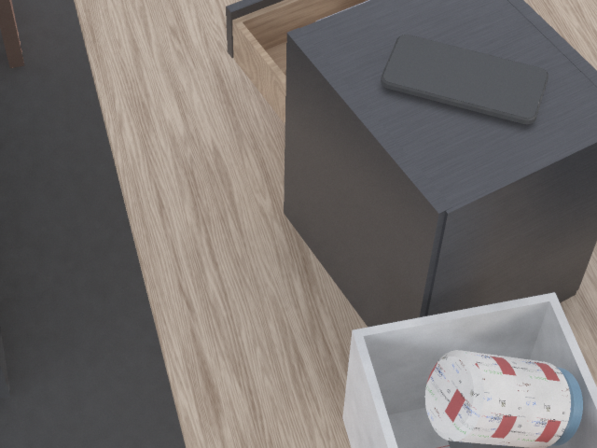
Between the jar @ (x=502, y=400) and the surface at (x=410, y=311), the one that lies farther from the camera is the surface at (x=410, y=311).
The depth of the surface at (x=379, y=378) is 1.141 m.
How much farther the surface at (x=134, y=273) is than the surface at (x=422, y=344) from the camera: 0.988 m.
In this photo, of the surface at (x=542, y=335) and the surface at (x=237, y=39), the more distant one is the surface at (x=237, y=39).
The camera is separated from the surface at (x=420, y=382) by 1.167 m.
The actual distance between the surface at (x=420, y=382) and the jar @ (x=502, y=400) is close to 0.194 m.
